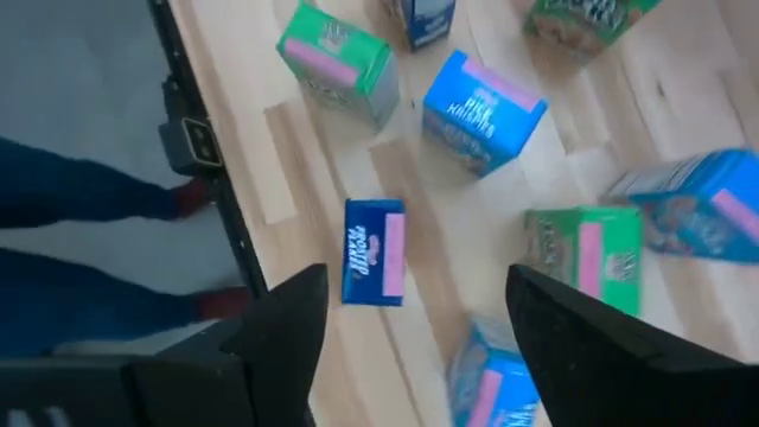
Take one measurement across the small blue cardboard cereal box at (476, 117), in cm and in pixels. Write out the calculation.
Actual size ~ 7.3 cm
Endpoints: (429, 89), (523, 146)
Size in the image = sqrt((523 - 429)**2 + (146 - 89)**2) = 110 px
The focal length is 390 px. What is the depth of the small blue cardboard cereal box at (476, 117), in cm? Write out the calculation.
Depth = focal length * actual size / size in the image = 390 * 7.3 / 110 = 25.9 cm
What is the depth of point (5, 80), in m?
1.282
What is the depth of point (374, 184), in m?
0.382
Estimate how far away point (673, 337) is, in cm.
6.6
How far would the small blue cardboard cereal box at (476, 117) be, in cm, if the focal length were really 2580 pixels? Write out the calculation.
Depth = focal length * actual size / size in the image = 2580 * 7.3 / 110 = 171.2 cm
